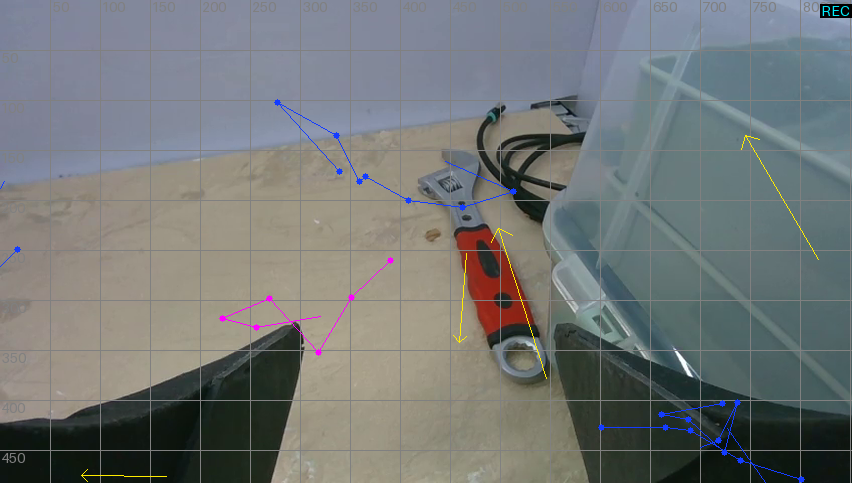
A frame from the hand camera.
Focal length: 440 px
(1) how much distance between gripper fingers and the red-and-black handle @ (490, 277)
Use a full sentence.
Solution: The gap between the jaw tips and the red-and-black handle @ (490, 277) is about 6.6 inches.
